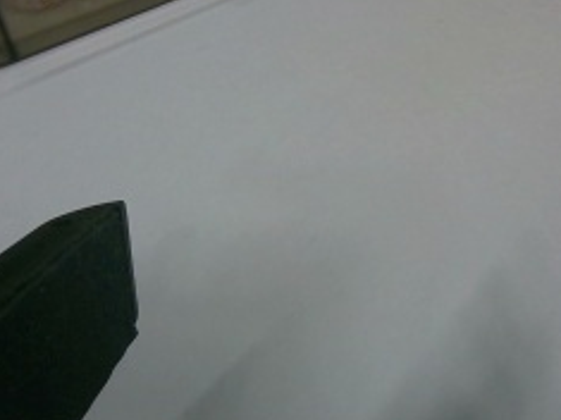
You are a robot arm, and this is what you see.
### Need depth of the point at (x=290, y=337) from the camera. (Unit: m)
0.132 m

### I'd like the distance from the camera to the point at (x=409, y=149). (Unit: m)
0.174 m

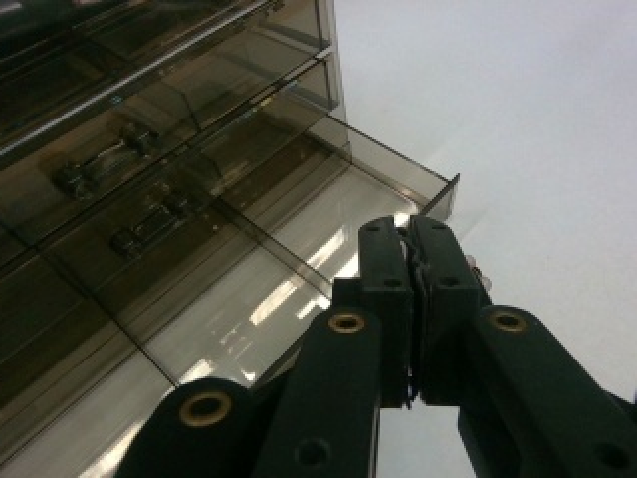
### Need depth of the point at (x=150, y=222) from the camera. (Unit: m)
0.176 m

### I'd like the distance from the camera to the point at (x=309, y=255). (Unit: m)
0.222 m

